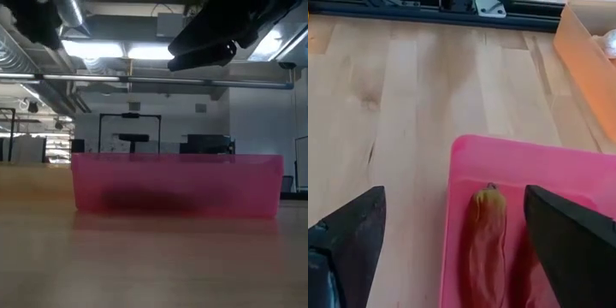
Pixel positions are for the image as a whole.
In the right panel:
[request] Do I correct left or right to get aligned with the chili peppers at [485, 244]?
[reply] right
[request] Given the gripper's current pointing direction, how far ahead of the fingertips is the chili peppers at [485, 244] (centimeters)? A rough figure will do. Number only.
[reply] 10
